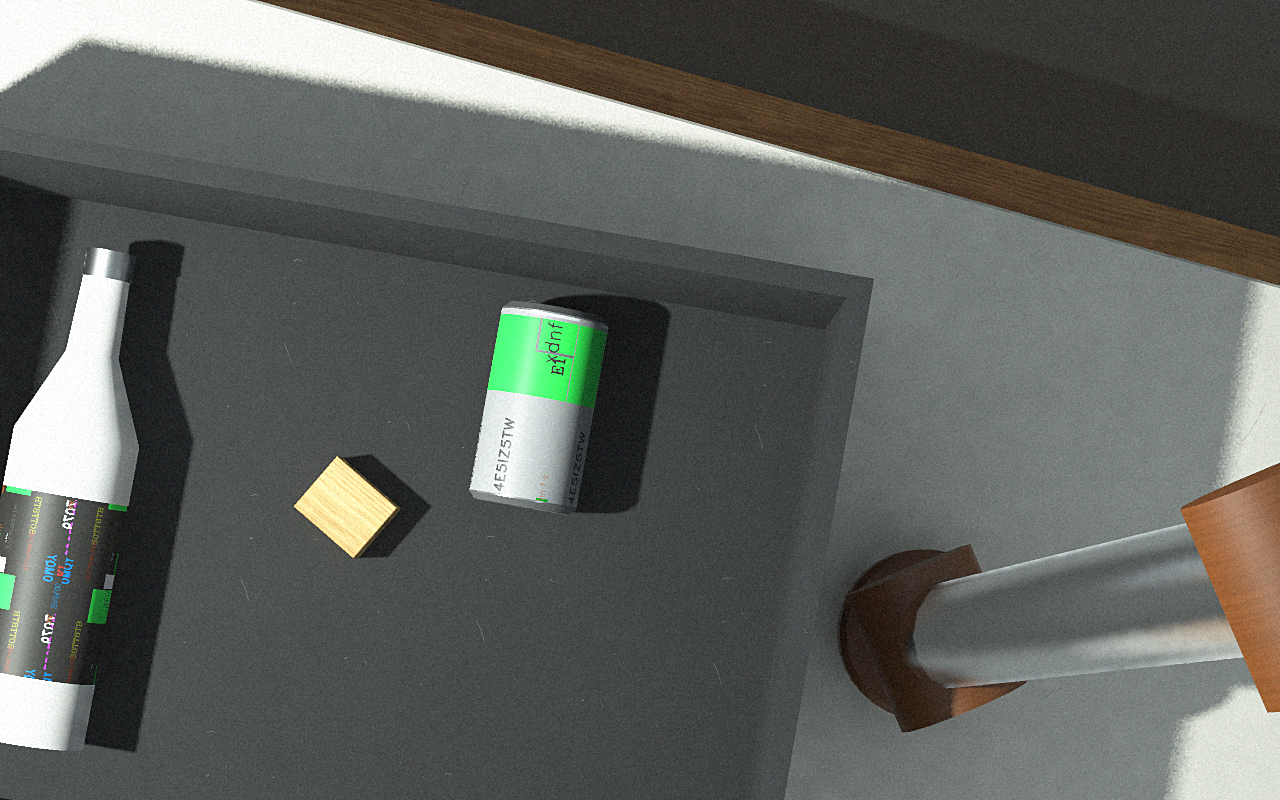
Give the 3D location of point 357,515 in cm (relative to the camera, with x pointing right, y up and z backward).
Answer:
(-17.3, -7.1, -173.8)

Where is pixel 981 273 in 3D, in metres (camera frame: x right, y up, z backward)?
(0.213, 0.079, -1.774)

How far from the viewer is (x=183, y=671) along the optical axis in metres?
1.761

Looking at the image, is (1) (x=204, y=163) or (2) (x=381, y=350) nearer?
(1) (x=204, y=163)

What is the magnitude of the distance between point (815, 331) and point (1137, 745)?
1.064 feet

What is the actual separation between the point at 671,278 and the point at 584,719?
1.002 ft

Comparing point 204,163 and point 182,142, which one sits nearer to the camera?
point 204,163

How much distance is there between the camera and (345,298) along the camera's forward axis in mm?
1774

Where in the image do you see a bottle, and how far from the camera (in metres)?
[66, 520], 1.693 metres

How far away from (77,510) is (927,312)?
1.754ft

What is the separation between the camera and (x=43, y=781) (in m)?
1.758

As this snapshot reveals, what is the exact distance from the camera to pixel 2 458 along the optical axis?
1770 mm

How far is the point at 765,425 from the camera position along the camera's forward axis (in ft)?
5.796

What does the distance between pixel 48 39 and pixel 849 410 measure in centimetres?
58.9

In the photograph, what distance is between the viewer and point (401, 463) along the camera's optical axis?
1767mm

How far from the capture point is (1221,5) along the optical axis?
1.786m

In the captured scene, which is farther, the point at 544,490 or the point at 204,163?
the point at 544,490

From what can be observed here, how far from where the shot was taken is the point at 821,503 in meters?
1.547
